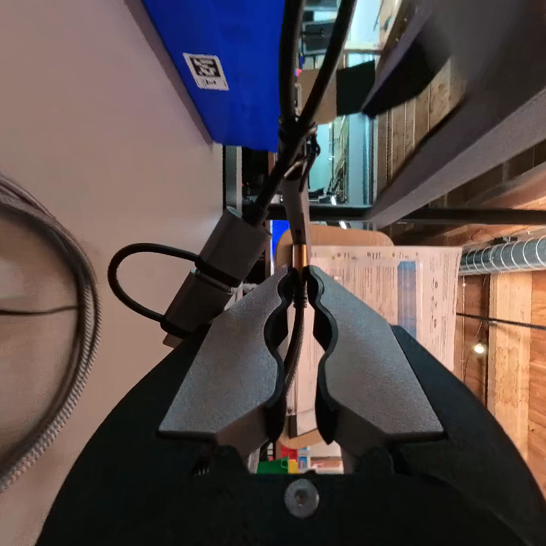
What is the depth separation between point (504, 523) and point (540, 429), the farther of the two?
263 cm.
Which is nearer to the camera, would you say: point (11, 434) or point (492, 289)?
Point (11, 434).
What depth does the camera see point (51, 415) at?
13 cm.
Roughly how far is point (540, 429) from point (51, 415) in the actual scene?
418 cm.
